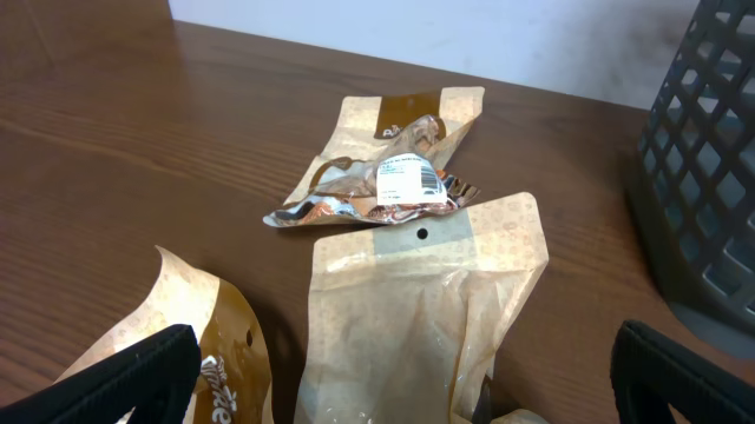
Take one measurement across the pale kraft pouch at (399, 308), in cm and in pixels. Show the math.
Actual size ≈ 12.4 cm
Edges: (309, 308), (520, 308)
Size in pixels = 520 - 309 = 211 px
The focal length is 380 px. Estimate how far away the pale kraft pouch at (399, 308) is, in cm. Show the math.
Distance = focal length · actual size / size in pixels = 380 · 12.4 / 211 = 22.3 cm
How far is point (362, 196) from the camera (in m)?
0.282
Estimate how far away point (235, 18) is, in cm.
61.2
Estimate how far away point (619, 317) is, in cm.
26.1
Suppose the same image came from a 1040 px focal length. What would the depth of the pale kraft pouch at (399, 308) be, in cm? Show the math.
Distance = focal length · actual size / size in pixels = 1040 · 12.4 / 211 = 61.1 cm
